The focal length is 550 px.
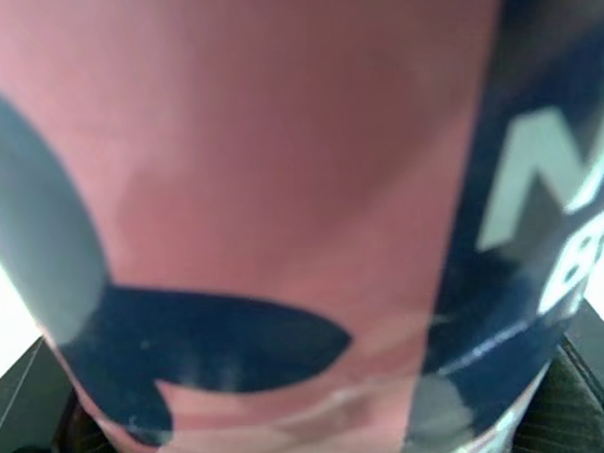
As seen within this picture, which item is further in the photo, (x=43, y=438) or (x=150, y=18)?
(x=43, y=438)

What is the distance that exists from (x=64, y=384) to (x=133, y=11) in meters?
0.048

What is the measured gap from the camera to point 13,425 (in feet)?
0.196

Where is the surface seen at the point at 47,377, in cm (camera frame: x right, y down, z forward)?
(-3.1, 1.8, 6.5)

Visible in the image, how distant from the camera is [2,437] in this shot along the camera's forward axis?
0.192 ft

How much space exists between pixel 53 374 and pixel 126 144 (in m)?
0.039

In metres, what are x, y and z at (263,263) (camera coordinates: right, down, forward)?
(-0.003, 0.003, 0.046)

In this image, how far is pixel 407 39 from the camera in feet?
0.118

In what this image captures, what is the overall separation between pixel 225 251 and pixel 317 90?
1.6 centimetres

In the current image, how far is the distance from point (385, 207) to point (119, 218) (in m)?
0.022

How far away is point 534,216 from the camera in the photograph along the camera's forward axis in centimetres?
4.9

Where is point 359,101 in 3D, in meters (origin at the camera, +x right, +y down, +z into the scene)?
(0.004, -0.009, 0.038)

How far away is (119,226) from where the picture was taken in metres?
0.045

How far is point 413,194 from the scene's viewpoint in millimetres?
43

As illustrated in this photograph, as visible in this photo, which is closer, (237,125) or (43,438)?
(237,125)

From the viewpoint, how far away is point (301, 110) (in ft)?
0.124

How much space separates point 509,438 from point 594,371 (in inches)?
0.55

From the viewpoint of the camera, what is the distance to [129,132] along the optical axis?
3.9 cm

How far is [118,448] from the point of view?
0.065 meters

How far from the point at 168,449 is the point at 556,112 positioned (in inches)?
1.97
